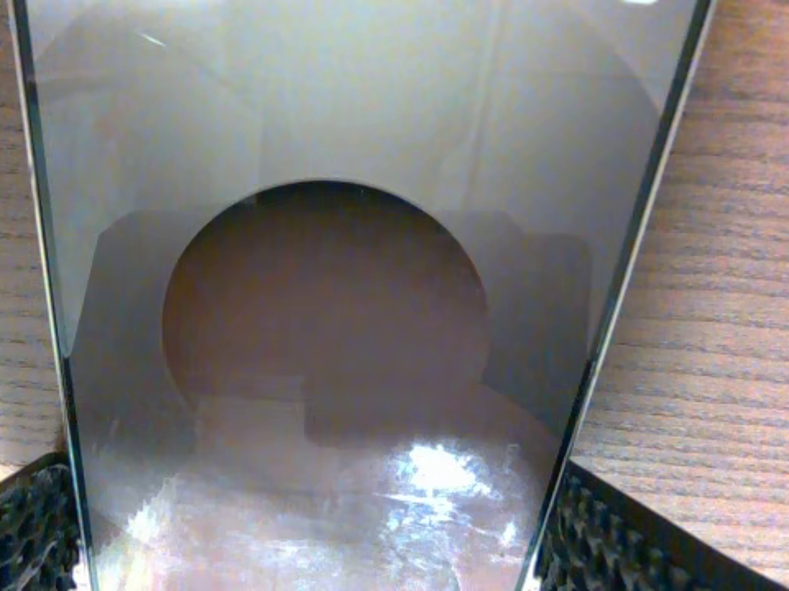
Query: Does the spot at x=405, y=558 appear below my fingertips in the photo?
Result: yes
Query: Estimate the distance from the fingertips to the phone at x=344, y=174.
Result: 5.5cm
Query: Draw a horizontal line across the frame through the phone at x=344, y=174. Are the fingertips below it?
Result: yes
